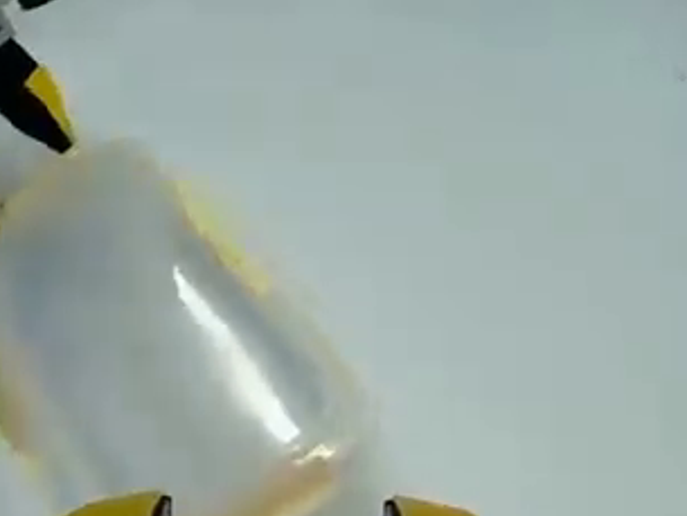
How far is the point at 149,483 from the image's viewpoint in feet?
0.62

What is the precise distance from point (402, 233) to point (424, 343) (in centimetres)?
6.3

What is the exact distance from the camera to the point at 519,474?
0.19m

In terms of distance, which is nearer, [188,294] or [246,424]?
[246,424]

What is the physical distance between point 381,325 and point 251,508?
0.346ft

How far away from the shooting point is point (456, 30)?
360 mm

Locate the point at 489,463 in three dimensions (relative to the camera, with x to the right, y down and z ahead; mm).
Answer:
(69, 91, 195)

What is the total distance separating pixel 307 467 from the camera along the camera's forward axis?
195 mm

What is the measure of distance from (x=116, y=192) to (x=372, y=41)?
226mm

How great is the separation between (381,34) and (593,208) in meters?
0.21

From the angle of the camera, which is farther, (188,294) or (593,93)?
(593,93)

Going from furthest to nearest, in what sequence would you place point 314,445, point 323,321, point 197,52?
point 197,52
point 323,321
point 314,445

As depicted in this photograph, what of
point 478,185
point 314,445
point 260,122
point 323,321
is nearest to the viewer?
point 314,445

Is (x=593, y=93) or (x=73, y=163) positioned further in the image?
(x=593, y=93)

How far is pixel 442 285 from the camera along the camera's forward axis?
24.1 cm

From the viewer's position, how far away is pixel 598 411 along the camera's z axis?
205 millimetres

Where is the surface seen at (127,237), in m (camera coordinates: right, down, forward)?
(-0.126, -0.012, 0.257)

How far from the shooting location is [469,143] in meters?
0.29

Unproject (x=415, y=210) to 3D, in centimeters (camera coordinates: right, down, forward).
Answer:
(4.1, -2.6, 26.4)

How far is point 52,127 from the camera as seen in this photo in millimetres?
198

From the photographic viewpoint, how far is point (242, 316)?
0.761 ft

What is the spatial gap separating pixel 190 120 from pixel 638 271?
0.31 meters

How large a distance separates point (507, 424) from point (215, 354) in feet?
0.48
